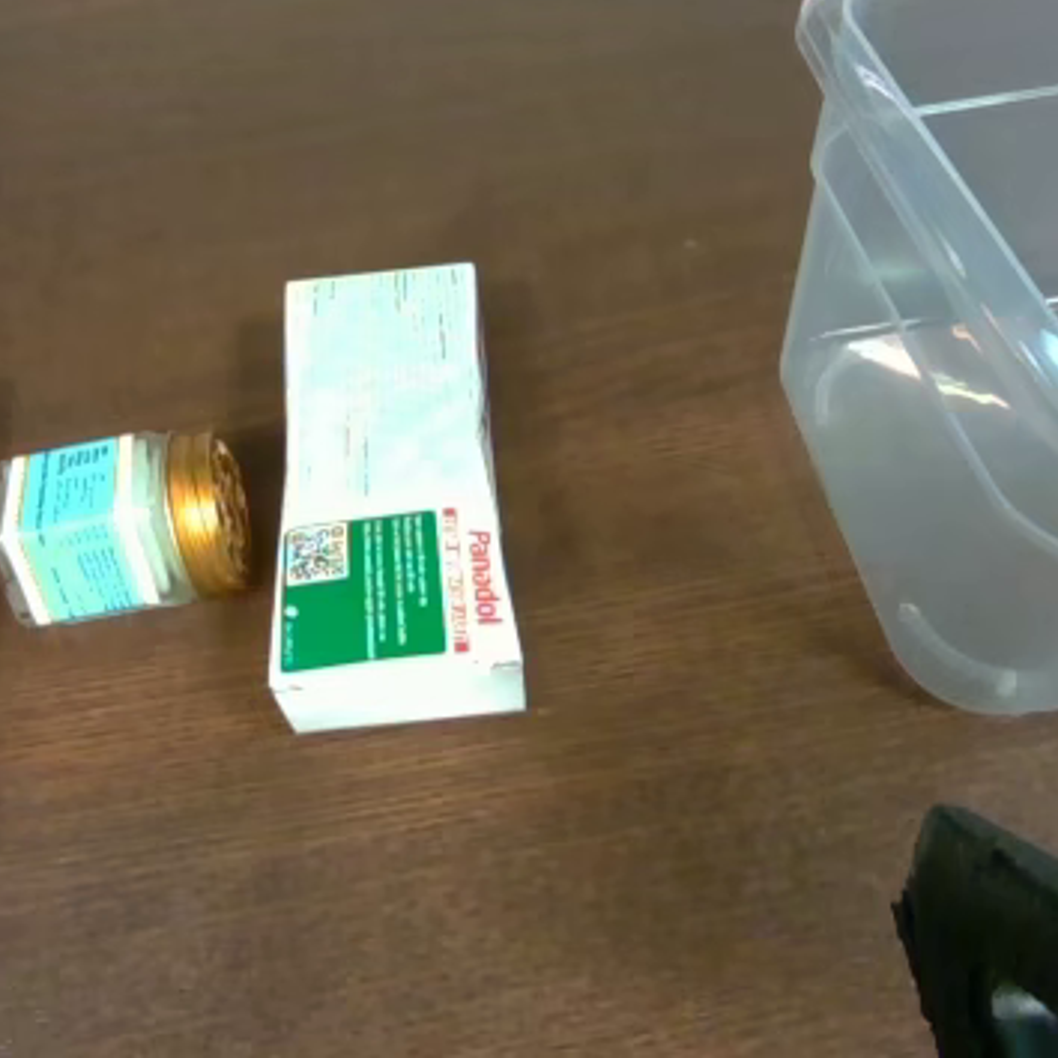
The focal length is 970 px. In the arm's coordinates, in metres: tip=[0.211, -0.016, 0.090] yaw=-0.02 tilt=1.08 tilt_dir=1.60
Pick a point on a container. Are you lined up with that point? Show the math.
Container: at (1050, 165)
Spot straight below the gripper: (491, 1030)
Error right in the image ≈ 0.142 m
Error up in the image ≈ 0.180 m
Image right, in the arm's axes = (cos(yaw), sin(yaw)) = (cos(-0.02), sin(-0.02)) = (1.000, -0.020)
Image up, in the arm's axes = (-sin(yaw), cos(yaw)) = (0.020, 1.000)
Move = error right × image right + error up × image up = 0.142 × (1.000, -0.020) + 0.180 × (0.020, 1.000) = (0.146, 0.177) m
New position = tip + move = (0.211, -0.016) + (0.146, 0.177) = (0.357, 0.161) m
Length of the move = √(0.146² + 0.177²) = 0.229 m
Lined up (within 0.02 m)? 0.229 ≥ 0.02, so no
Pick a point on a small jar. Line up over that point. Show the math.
Small jar: at (121, 509)
Spot straight below the gripper: (491, 1030)
Error right in the image ≈ -0.078 m
Error up in the image ≈ 0.097 m
Image right, in the arm's axes = (cos(yaw), sin(yaw)) = (cos(-0.02), sin(-0.02)) = (1.000, -0.020)
Image up, in the arm's axes = (-sin(yaw), cos(yaw)) = (0.020, 1.000)
Move = error right × image right + error up × image up = -0.078 × (1.000, -0.020) + 0.097 × (0.020, 1.000) = (-0.076, 0.099) m
New position = tip + move = (0.211, -0.016) + (-0.076, 0.099) = (0.135, 0.083) m
Length of the move = √((-0.076)² + 0.099²) = 0.125 m
Lined up already (within 0.02 m)? 0.125 ≥ 0.02, so no
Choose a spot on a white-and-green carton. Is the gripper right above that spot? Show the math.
White-and-green carton: at (393, 638)
Spot straight below the gripper: (491, 1030)
Error right in the image ≈ -0.017 m
Error up in the image ≈ 0.068 m
Image right, in the arm's axes = (cos(yaw), sin(yaw)) = (cos(-0.02), sin(-0.02)) = (1.000, -0.020)
Image up, in the arm's axes = (-sin(yaw), cos(yaw)) = (0.020, 1.000)
Move = error right × image right + error up × image up = -0.017 × (1.000, -0.020) + 0.068 × (0.020, 1.000) = (-0.016, 0.068) m
New position = tip + move = (0.211, -0.016) + (-0.016, 0.068) = (0.195, 0.052) m
Length of the move = √((-0.016)² + 0.068²) = 0.070 m
Lined up (within 0.02 m)? 0.070 ≥ 0.02, so no
